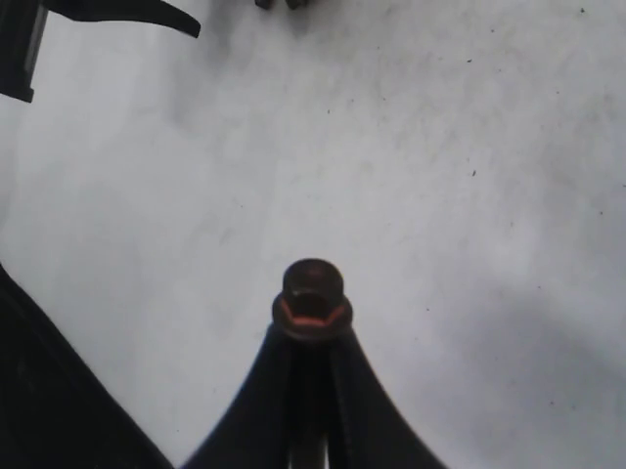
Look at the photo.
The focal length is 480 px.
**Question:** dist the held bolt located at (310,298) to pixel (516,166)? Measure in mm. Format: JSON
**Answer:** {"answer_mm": 143}

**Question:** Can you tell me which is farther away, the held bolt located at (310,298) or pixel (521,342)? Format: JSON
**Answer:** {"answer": "pixel (521,342)"}

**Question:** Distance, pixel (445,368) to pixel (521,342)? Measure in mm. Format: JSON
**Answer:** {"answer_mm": 35}

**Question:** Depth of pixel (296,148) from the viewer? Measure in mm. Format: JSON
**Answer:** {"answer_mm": 246}

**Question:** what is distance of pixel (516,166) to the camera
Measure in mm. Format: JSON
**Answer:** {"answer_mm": 206}

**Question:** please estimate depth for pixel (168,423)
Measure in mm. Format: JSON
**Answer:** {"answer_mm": 281}

